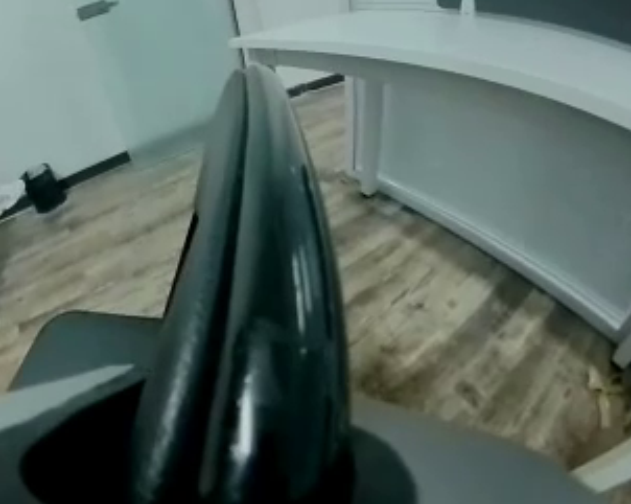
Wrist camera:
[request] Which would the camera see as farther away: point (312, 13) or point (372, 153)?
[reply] point (312, 13)
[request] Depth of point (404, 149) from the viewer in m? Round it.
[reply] 1.3
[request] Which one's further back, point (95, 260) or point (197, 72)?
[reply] point (197, 72)
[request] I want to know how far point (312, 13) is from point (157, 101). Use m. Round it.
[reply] 1.5
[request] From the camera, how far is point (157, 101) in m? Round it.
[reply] 1.5
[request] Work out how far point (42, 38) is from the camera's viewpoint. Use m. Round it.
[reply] 1.0
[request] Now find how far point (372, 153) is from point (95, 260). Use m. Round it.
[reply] 1.3
